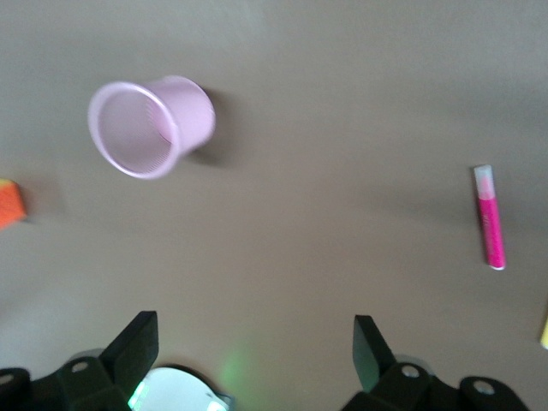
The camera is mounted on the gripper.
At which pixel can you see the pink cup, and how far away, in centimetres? [150, 128], 39.6 cm
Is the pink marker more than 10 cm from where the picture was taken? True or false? true
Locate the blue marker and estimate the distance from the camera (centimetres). I don't see the blue marker anywhere in the frame.
